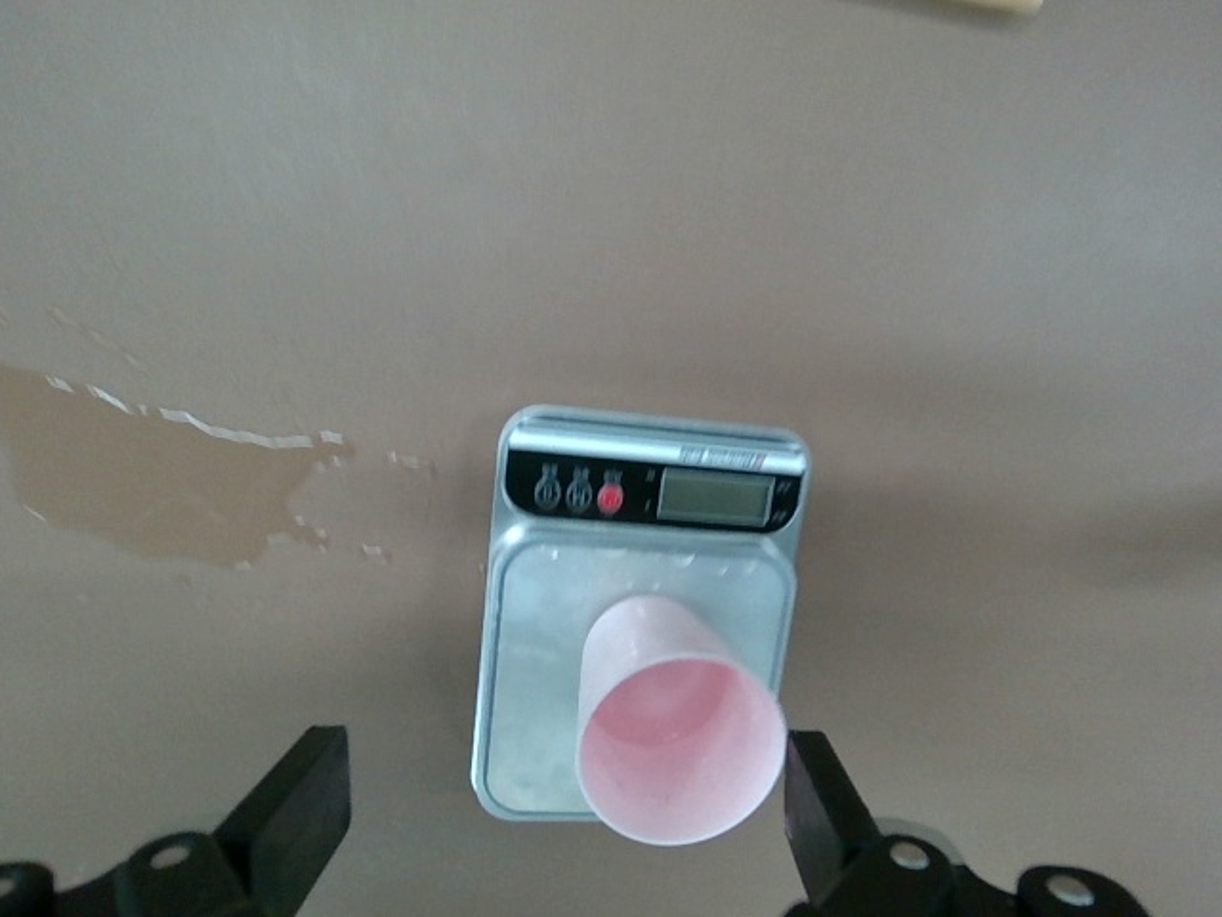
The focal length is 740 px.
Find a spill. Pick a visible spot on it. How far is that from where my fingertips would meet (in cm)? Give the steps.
Where the fingertips would meet: at (570, 746), depth ~ 16.4 cm
Spill: at (159, 482), depth ~ 33.3 cm
Forward = object depth - fingertip depth = 33.3 - 16.4 = 16.9 cm
Right of the fingertips ~ -19.7 cm
Down from the fingertips ~ -5.5 cm
Straight-line distance = sqrt(forward**2 + right**2 + down**2) = sqrt(16.9**2 + (-19.7)**2 + (-5.5)**2) = 26.5 cm
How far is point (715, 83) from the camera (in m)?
0.328
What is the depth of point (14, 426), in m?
0.319
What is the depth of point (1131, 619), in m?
0.427
